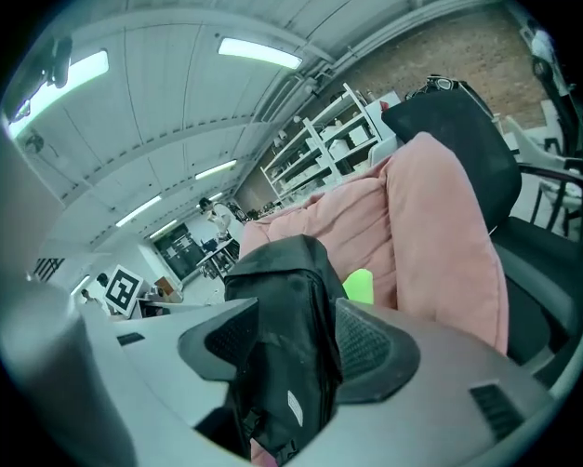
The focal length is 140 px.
| true distance the point at (185, 277) to the point at (257, 162) | 17.5 feet |
| distance camera to the point at (185, 277) | 15.7 feet |
| range to the point at (393, 160) | 0.7 feet |
| the point at (261, 188) camera distance | 16.4 feet |
| the point at (280, 165) z-depth | 12.6 feet |
| depth at the point at (177, 253) | 15.4 feet |
